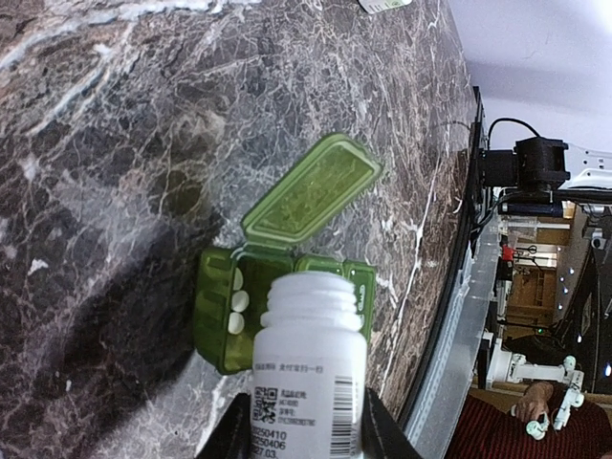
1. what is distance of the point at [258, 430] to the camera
7.0 cm, roughly.
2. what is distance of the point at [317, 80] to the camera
15.2 cm, roughly.
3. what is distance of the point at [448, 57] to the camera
36.4 cm, roughly.
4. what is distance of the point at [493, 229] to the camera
70.8 cm, roughly.
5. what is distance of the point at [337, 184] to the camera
9.6 cm, roughly.
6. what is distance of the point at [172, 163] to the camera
9.7 cm, roughly.
